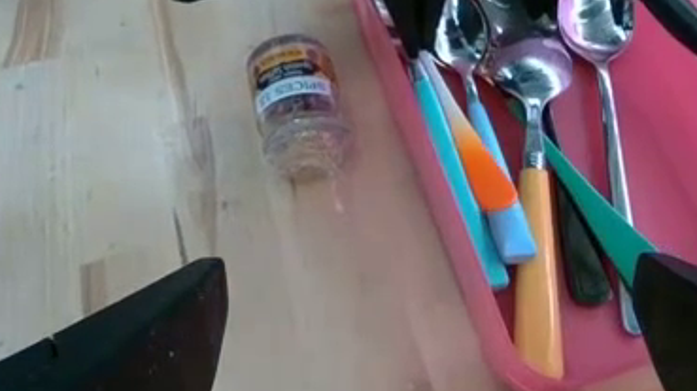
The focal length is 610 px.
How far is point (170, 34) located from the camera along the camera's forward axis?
0.343m

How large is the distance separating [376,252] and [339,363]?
2.01 inches

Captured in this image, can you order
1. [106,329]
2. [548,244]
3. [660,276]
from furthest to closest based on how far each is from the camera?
[548,244], [660,276], [106,329]

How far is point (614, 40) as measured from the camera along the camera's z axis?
0.306 m

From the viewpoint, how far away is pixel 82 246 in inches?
11.14

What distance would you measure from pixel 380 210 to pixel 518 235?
0.064m

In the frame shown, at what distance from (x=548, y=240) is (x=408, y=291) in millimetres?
63

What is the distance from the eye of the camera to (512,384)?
235 mm

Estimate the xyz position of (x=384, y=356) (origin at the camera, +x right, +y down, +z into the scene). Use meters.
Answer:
(0.015, 0.065, 0.250)

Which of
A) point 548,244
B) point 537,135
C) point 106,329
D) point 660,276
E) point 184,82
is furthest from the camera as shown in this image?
point 184,82

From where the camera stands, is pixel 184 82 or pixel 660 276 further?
pixel 184 82

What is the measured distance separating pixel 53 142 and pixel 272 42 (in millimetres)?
122

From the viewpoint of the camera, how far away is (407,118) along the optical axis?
0.954 ft

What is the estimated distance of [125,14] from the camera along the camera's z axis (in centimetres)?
35.3

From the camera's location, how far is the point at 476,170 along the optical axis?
0.267 m

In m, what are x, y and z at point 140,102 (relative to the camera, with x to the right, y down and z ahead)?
(-0.106, -0.047, 0.321)

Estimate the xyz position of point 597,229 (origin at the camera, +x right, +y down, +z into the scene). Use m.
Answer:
(0.109, 0.015, 0.261)

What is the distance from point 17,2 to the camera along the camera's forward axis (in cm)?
36.2

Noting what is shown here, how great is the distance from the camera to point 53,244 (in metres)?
0.284

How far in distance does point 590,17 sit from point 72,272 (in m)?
0.276

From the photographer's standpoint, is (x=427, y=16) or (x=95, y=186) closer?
(x=427, y=16)

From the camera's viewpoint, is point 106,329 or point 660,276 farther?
point 660,276

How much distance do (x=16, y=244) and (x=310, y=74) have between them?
0.153 meters
